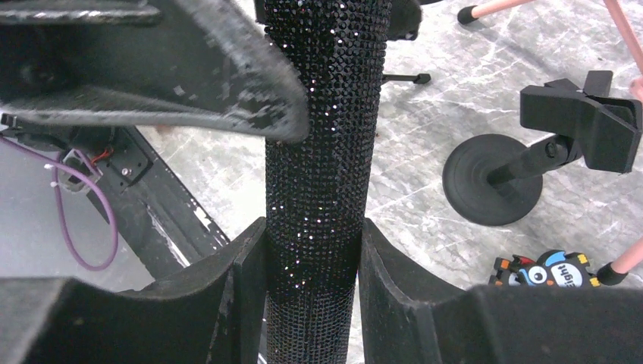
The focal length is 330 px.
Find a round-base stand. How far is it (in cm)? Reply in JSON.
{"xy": [492, 205], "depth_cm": 37.9}
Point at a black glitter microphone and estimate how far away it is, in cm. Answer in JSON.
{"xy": [329, 33], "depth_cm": 8.8}
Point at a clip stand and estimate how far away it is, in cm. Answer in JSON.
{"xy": [494, 171], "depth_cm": 35.8}
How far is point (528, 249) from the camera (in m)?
0.378
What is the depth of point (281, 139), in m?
0.075
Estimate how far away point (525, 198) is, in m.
0.373
